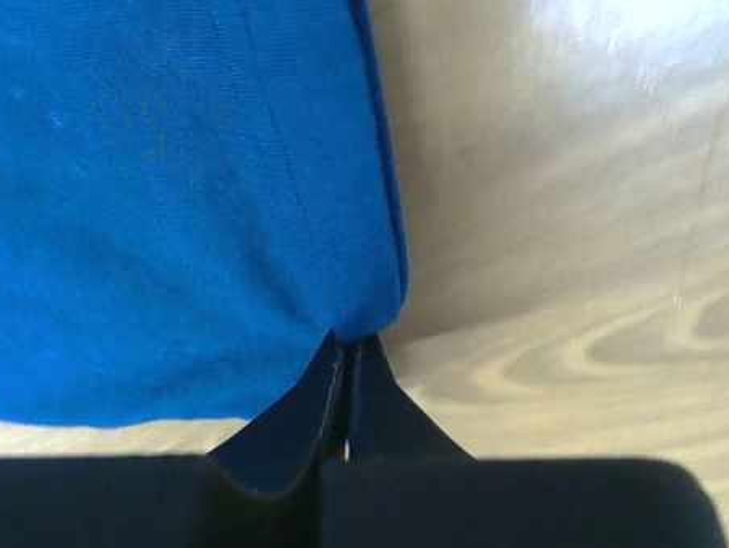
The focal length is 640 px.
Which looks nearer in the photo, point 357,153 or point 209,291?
point 357,153

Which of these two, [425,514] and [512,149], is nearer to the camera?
[425,514]

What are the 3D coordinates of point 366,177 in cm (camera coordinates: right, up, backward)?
(0.1, 1.8, -11.8)

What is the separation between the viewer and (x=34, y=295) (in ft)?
0.503

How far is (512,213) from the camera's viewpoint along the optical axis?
123 mm

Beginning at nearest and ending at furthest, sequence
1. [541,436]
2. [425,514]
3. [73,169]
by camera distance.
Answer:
[425,514]
[73,169]
[541,436]

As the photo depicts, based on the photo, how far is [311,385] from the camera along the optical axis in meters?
0.110

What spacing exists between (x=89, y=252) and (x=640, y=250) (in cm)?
11.8

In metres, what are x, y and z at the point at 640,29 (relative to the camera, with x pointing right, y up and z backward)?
(0.044, 0.039, -0.098)

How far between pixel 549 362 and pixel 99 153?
0.108 m

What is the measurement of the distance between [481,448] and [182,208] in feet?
0.334

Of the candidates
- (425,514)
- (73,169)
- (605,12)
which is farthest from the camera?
(73,169)

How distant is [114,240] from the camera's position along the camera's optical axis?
13.9cm

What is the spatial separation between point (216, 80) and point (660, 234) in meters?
0.089

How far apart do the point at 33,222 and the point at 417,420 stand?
98 millimetres

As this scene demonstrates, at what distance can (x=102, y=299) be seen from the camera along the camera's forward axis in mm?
151

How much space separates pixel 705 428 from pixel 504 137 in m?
0.099

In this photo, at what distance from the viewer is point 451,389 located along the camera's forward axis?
0.523 feet

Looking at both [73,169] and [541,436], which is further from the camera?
[541,436]

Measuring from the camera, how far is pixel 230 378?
0.537 ft

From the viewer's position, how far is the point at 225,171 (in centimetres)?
12.4

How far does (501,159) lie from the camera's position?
0.116m

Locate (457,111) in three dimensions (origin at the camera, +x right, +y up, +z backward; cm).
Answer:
(1.6, 2.9, -11.1)
